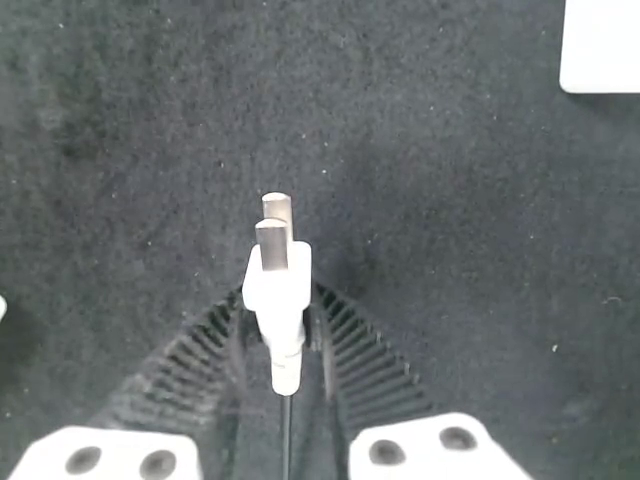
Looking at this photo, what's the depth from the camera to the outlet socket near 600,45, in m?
0.130 meters.

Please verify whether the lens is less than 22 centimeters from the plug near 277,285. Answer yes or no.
Yes.

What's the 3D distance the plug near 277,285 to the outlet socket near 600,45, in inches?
4.5 inches.

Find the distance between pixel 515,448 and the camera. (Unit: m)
0.148 meters.

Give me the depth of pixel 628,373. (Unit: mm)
143 millimeters.

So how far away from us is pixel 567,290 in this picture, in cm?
14.0 centimeters.

